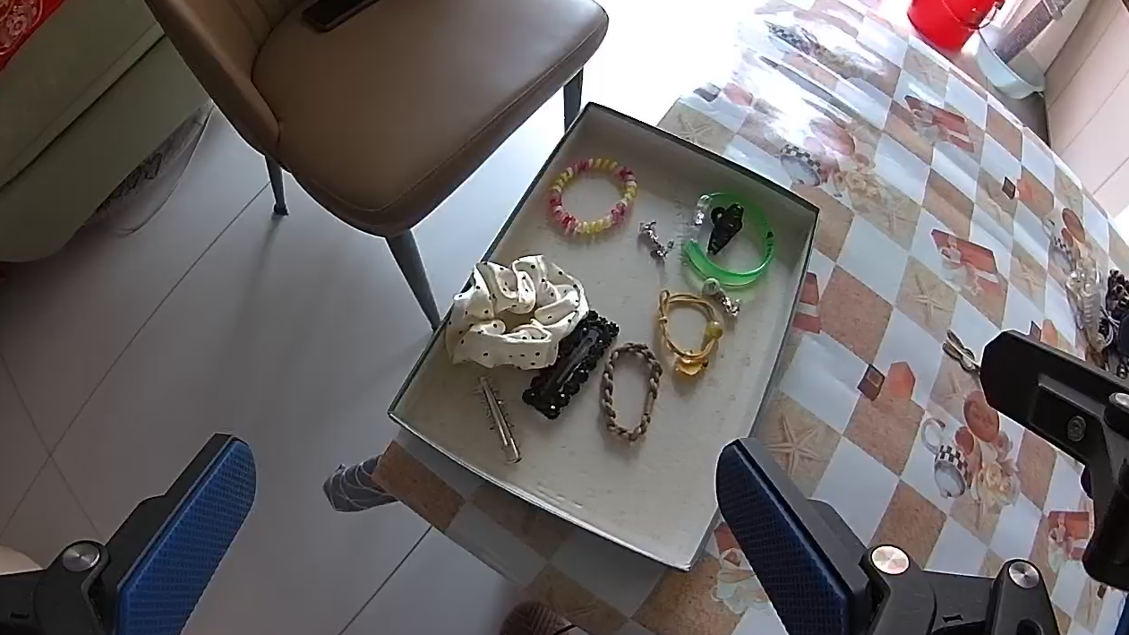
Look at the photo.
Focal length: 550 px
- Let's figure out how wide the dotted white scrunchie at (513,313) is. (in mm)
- 66 millimetres
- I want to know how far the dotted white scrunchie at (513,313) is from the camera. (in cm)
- 36.5 centimetres
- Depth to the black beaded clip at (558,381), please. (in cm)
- 35.3 centimetres
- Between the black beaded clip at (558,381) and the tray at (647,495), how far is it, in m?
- 0.096 metres
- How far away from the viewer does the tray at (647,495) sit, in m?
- 0.325 metres
